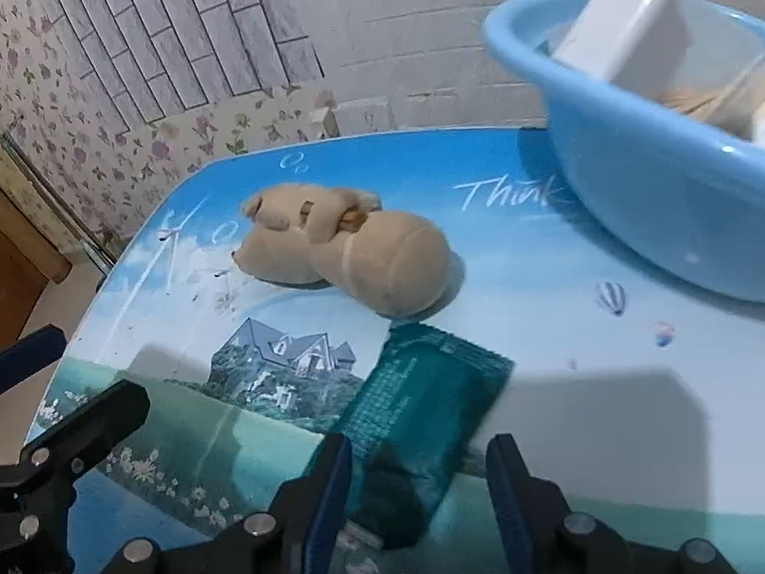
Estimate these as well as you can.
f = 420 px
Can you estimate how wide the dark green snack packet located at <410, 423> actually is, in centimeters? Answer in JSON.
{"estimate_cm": 4.4}

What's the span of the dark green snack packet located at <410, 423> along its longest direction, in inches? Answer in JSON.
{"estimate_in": 2.9}

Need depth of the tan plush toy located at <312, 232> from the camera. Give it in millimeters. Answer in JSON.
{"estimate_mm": 154}

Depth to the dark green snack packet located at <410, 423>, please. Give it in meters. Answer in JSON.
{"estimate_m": 0.137}

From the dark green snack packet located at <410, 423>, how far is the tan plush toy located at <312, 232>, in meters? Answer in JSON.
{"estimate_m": 0.080}

